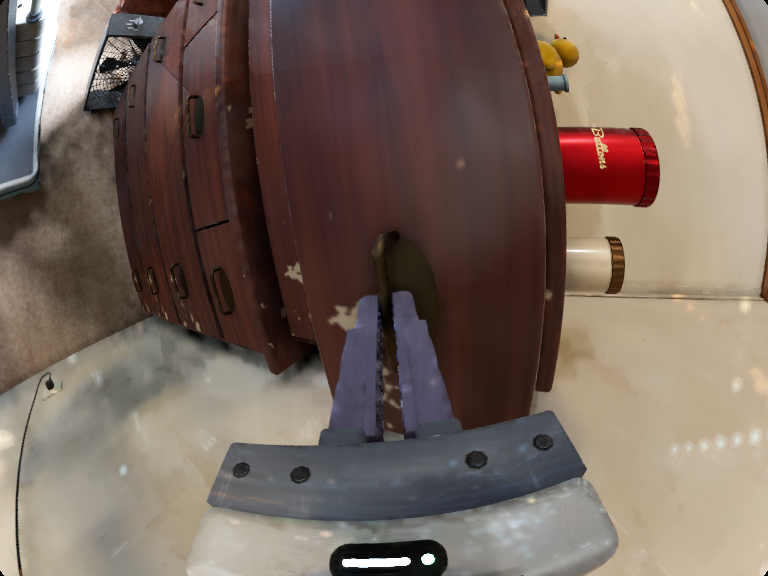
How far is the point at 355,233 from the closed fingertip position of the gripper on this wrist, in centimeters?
5.0

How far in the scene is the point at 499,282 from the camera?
146 mm

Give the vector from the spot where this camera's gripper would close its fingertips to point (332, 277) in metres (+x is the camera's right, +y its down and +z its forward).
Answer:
(-0.038, -0.018, 0.031)

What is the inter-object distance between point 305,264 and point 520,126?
0.549 feet

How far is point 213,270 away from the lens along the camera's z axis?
42.8cm

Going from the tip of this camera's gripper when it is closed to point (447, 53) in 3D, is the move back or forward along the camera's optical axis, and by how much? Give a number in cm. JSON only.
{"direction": "back", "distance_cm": 5.3}

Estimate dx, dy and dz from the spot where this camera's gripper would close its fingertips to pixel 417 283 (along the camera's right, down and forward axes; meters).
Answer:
(0.018, -0.013, 0.000)

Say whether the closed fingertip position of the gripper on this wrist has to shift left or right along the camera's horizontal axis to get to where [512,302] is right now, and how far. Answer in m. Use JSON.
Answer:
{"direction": "right", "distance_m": 0.068}

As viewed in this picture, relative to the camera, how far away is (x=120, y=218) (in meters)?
0.835

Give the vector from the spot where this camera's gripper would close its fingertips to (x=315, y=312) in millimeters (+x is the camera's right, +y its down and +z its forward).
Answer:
(-55, 8, 51)

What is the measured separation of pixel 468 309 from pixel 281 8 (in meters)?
0.270

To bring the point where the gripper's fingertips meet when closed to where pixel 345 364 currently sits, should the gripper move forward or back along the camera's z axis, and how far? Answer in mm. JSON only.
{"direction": "back", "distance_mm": 63}

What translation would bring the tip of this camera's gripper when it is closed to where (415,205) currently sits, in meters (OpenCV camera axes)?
(0.016, -0.056, -0.014)

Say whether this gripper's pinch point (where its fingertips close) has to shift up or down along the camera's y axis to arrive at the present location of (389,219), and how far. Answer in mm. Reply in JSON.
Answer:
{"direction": "up", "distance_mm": 51}

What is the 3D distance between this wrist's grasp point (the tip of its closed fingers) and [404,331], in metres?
0.048

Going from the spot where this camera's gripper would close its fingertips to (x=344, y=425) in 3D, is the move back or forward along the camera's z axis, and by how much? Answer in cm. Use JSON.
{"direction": "back", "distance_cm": 9.2}

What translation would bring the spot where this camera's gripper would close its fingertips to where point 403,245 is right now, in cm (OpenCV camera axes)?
(1.0, -3.5, -0.4)

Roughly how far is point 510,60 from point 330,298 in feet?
0.622

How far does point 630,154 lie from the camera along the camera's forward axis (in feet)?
0.687

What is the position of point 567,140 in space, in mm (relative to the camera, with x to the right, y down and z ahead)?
(206, -166, 247)
